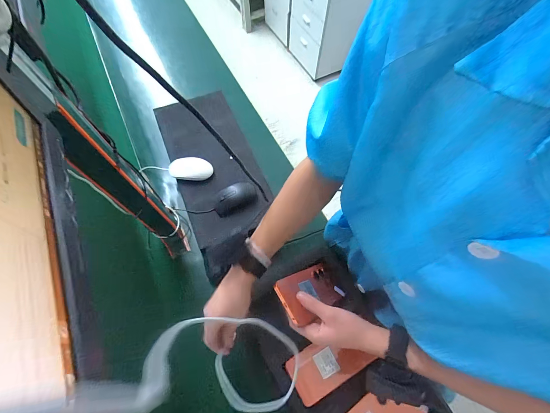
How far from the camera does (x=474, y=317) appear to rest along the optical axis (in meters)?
0.249

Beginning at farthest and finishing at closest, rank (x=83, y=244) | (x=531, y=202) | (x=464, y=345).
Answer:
(x=83, y=244), (x=464, y=345), (x=531, y=202)

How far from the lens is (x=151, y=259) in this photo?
1.989 feet

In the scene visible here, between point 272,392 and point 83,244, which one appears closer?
point 272,392

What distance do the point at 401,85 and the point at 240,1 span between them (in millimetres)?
2289

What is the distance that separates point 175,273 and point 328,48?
1659 mm

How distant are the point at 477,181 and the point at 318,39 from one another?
1717mm

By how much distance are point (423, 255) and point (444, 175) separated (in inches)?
3.39

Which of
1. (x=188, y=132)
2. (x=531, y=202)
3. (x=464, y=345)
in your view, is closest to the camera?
(x=531, y=202)

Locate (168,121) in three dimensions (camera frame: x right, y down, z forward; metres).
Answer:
(-0.315, -0.250, 0.773)

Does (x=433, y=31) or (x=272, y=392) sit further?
(x=272, y=392)

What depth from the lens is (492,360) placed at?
0.246 metres

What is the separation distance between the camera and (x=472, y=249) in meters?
0.218

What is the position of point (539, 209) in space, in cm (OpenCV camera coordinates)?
(17.7, 0.2, 17.9)

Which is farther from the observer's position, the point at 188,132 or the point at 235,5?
the point at 235,5

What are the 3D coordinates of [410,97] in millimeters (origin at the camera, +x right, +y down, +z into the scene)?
(117, -94, 228)

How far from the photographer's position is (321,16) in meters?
1.487

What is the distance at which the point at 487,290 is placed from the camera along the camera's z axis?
23.1 centimetres

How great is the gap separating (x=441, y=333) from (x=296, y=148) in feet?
4.586

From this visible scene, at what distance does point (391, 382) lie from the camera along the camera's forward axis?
0.359 meters

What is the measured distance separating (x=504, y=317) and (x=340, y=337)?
0.219 m

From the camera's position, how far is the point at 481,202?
211 mm

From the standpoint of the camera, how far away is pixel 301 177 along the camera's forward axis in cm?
41.1
